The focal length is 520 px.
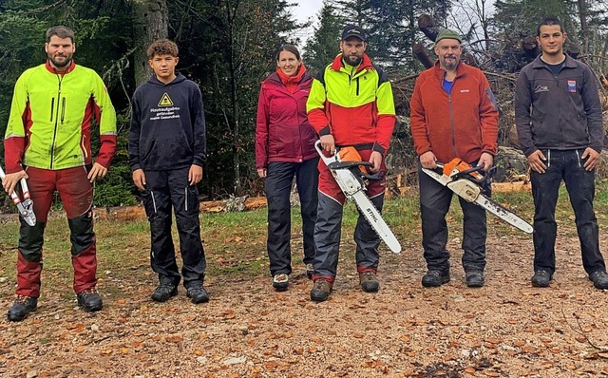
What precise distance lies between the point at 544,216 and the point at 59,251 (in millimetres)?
6483

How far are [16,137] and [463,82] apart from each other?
3868 millimetres

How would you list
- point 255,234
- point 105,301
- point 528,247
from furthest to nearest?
1. point 255,234
2. point 528,247
3. point 105,301

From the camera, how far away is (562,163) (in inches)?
182

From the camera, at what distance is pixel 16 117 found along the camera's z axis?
431 centimetres

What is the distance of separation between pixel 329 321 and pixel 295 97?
2088mm

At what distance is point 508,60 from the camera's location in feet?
40.2

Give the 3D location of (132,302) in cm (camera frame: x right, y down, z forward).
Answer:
(-156, 103, 472)

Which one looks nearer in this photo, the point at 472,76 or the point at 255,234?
the point at 472,76

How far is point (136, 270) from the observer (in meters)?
6.19

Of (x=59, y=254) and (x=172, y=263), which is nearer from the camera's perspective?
(x=172, y=263)

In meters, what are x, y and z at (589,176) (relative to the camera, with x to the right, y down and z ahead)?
(2.53, -0.11, 4.60)

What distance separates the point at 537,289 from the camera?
4.62 metres

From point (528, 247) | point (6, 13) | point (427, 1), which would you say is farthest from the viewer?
point (427, 1)

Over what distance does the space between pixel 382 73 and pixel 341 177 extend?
103cm

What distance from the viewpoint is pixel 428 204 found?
4824 mm

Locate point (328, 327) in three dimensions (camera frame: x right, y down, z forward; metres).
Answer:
(0.18, 1.03, 3.87)

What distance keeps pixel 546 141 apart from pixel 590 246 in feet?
3.36

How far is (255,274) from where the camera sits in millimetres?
5691

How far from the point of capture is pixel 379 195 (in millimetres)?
4707

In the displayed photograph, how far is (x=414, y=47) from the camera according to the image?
10.7 meters

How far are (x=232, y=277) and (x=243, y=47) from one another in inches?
465

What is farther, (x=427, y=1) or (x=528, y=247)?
(x=427, y=1)
